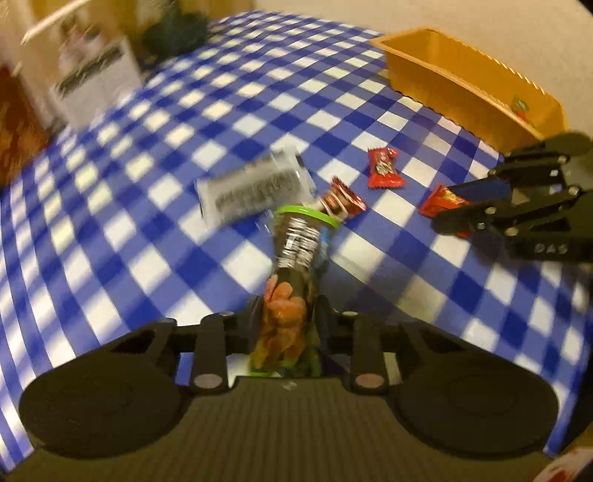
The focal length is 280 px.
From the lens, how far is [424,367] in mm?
60

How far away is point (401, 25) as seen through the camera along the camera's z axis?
39.1 cm

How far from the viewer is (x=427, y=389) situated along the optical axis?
5.2 cm

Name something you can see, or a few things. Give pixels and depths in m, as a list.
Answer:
- green-edged snack pouch (293,267): 0.158 m

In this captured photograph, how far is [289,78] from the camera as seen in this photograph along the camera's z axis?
1.057ft

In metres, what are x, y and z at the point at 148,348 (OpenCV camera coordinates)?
(-0.046, 0.038, 0.077)

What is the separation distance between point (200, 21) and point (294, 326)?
1.697 ft

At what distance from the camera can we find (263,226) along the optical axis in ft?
0.682

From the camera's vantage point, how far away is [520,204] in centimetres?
12.5

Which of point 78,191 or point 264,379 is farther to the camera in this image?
point 78,191

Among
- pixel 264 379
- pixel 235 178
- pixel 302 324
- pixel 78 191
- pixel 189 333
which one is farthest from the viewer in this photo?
pixel 78 191

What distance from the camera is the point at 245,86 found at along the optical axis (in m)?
0.315

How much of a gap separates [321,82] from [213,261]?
0.262m

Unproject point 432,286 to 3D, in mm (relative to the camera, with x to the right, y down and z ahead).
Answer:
(102, 37, 176)

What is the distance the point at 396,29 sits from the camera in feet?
1.328

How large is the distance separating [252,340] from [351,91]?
12.13 inches

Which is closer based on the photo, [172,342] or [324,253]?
[172,342]

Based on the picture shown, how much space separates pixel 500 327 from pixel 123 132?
1.423 feet
